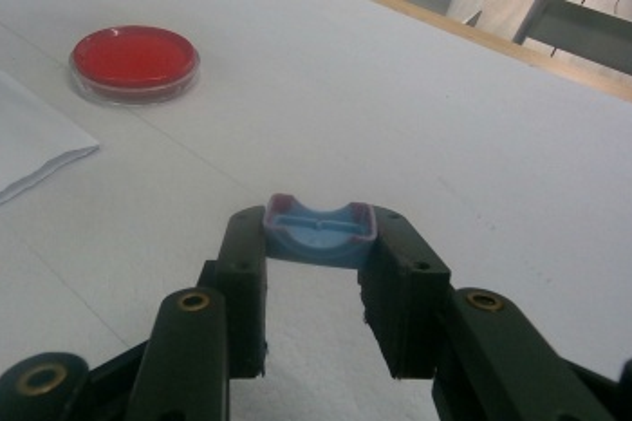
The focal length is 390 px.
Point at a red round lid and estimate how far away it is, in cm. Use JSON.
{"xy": [129, 56], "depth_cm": 25.0}
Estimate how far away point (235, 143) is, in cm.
22.6
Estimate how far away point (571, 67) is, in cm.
39.2
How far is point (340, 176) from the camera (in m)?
0.219
